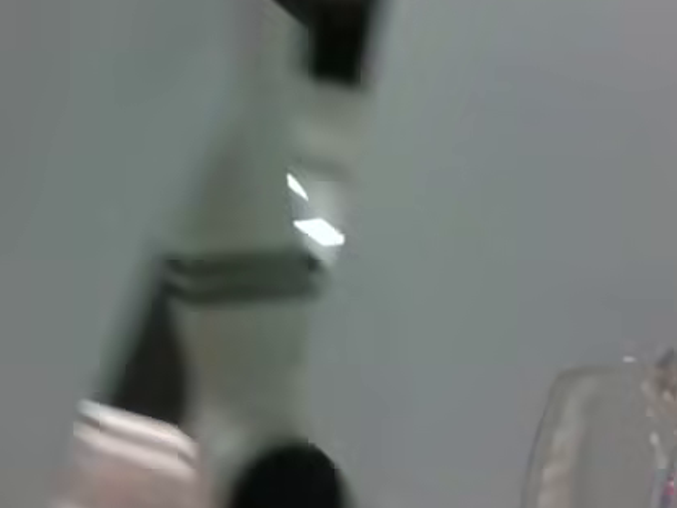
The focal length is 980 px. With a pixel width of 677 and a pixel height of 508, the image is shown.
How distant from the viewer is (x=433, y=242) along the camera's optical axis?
0.82 m

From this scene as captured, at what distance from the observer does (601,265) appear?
2.585ft

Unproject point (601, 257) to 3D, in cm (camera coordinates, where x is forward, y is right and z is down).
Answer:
(78.9, 20.8, 0.2)

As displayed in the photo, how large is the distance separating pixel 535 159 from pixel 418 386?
0.21 m

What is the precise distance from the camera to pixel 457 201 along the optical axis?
82.1 cm

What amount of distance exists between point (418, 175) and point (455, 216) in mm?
48

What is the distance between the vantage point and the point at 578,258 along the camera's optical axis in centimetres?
79.3

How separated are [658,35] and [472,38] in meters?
0.15

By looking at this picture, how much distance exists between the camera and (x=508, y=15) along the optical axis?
83.7 centimetres

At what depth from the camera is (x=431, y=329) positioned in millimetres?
808

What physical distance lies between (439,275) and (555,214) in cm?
10.5

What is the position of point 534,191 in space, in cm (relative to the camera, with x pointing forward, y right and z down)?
(80.9, 16.0, -5.1)

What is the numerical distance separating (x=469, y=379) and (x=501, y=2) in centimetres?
31.9

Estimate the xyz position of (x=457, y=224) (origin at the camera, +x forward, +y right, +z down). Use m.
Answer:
(0.818, 0.098, -0.024)

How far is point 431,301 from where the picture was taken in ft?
2.66

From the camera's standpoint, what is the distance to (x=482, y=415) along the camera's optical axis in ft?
2.58

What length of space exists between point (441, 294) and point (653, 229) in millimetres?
173

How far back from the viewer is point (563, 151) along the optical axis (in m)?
0.81
